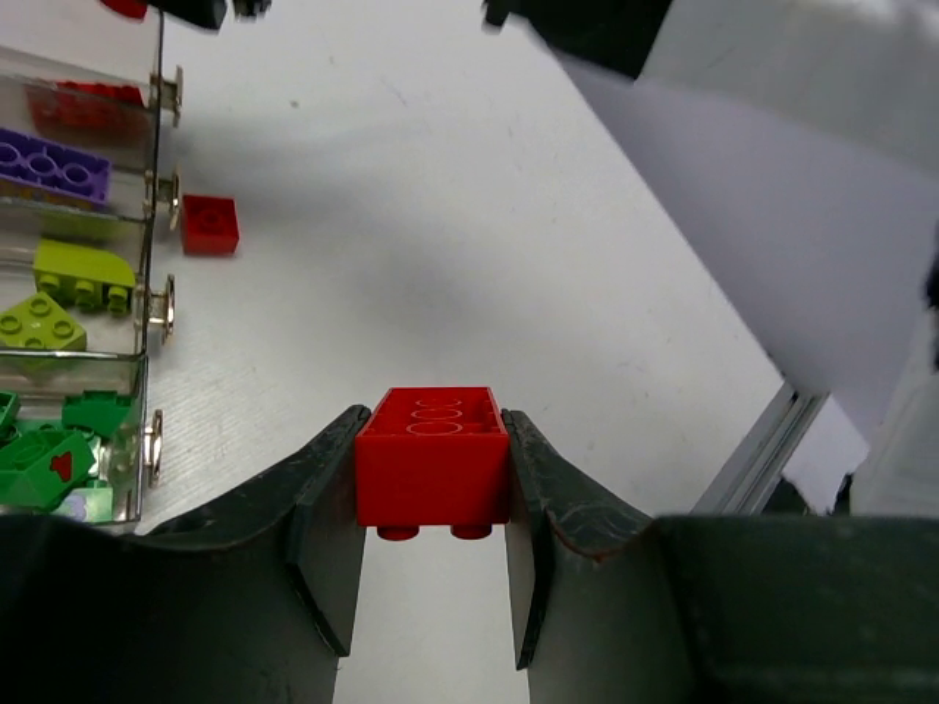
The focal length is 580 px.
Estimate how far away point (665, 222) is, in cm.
69.3
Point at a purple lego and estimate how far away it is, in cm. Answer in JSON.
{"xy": [40, 169], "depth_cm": 31.5}
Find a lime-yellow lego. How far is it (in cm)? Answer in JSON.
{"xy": [85, 277], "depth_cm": 30.7}
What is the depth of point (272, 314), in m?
0.39
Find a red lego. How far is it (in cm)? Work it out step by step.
Location: (210, 219)
Edges: (210, 197), (210, 254)
Apparent span = 254 - 197 = 57 px
True span ≈ 3.8 cm
Distance from the camera = focal length · true span / apparent span = 580 · 3.8 / 57 = 38.7 cm
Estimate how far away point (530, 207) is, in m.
0.57
